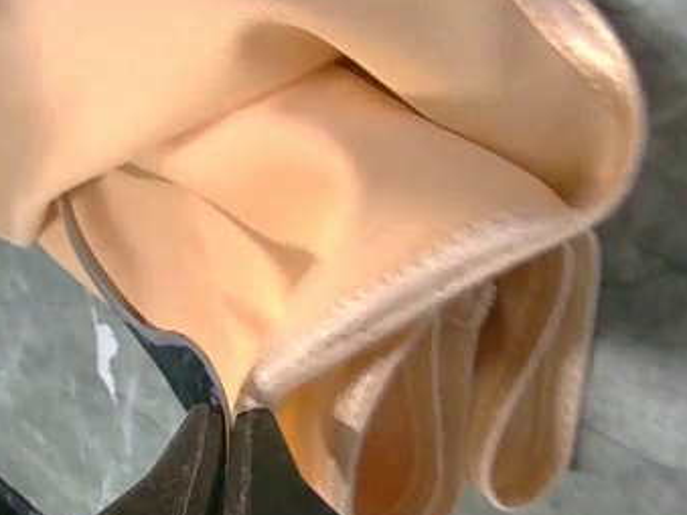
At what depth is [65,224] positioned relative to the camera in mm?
224

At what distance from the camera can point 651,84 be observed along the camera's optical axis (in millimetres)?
130

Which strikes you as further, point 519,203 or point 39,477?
point 39,477

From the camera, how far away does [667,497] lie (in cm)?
15.1

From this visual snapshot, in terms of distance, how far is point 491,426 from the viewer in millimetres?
154

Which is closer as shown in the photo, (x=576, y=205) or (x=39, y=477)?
(x=576, y=205)

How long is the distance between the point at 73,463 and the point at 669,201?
0.285 metres

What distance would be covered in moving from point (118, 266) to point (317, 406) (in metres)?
0.094

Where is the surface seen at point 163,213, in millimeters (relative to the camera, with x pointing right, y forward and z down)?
(-40, 194, -10)

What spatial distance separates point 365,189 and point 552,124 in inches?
1.09

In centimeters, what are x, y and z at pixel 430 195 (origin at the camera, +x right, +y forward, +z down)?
(1.2, 12.6, -0.8)

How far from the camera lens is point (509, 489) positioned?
159 mm

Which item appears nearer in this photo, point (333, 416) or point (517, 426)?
point (333, 416)

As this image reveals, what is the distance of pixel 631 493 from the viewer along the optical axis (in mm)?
156

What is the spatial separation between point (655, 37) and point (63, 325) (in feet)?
0.786

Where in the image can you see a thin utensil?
(165, 363)

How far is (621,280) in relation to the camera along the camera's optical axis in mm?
144

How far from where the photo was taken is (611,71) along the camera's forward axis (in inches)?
4.91
